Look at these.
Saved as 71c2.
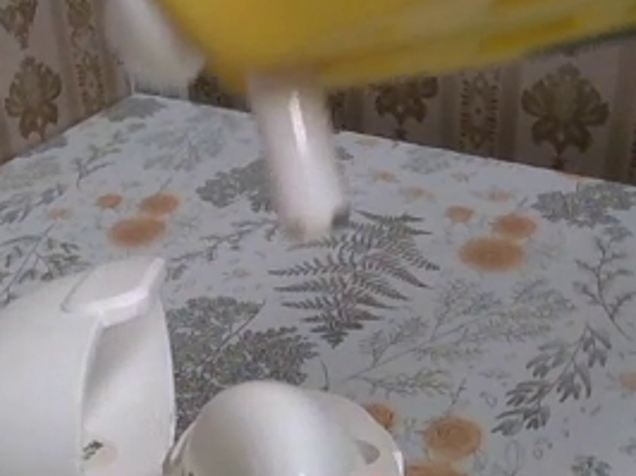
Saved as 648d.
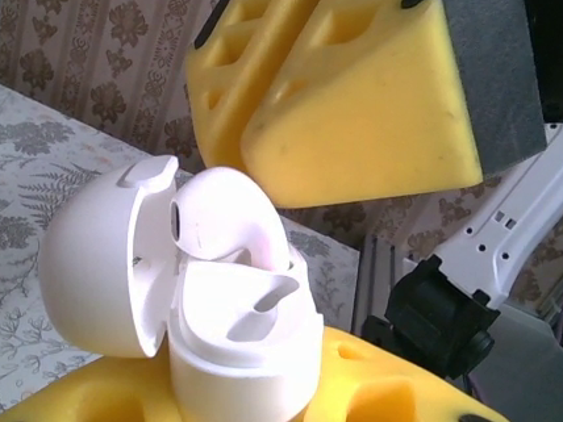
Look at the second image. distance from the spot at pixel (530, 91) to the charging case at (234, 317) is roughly 3 inches
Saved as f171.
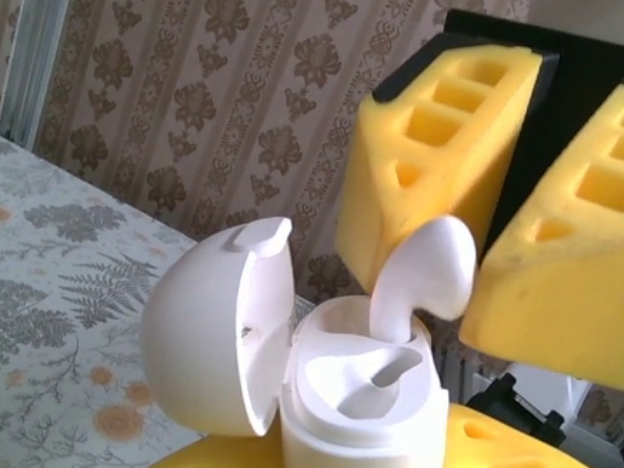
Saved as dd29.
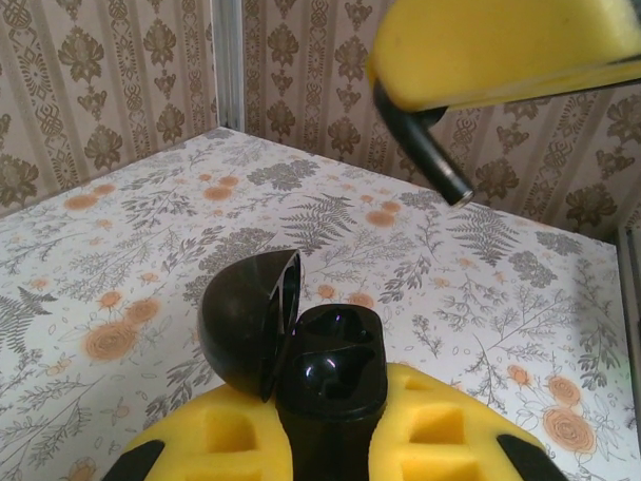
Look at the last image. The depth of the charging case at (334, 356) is 3 inches.
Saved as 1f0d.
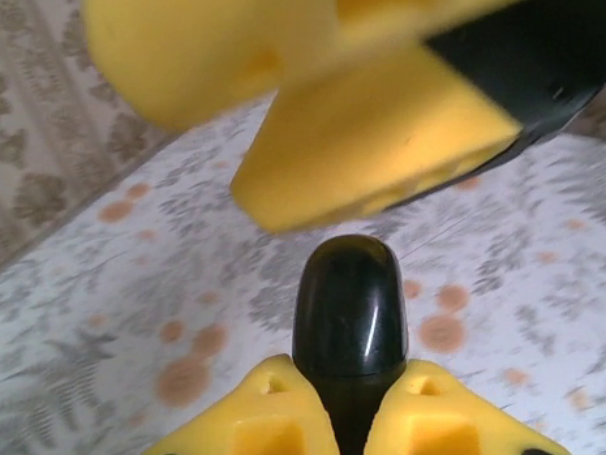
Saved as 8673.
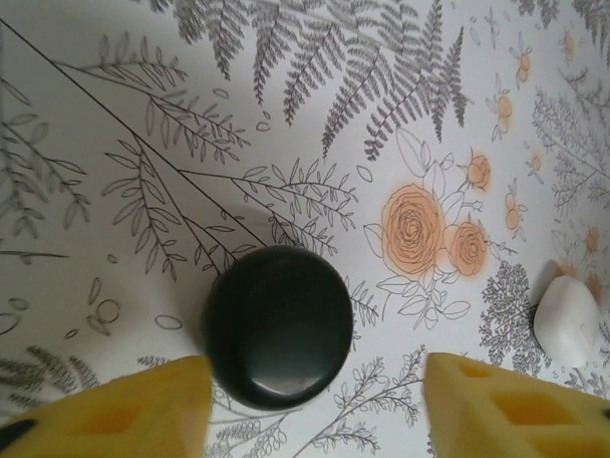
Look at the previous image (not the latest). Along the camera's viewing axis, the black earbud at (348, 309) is 3 inches out.
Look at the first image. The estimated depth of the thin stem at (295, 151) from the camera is 3 inches.
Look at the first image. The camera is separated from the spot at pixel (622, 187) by 27 inches.
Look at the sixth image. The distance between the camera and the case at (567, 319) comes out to 8 inches.
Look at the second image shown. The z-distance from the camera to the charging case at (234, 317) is 3 inches.
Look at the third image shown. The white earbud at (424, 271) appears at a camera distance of 3 inches.
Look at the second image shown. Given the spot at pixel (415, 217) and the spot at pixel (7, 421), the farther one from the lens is the spot at pixel (415, 217).
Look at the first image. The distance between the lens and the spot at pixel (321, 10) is 3 inches.
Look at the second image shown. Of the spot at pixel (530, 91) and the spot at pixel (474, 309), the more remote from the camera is the spot at pixel (474, 309).
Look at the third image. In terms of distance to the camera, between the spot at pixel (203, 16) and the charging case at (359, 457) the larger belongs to the spot at pixel (203, 16).
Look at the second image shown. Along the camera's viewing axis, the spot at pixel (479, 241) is 18 inches out.
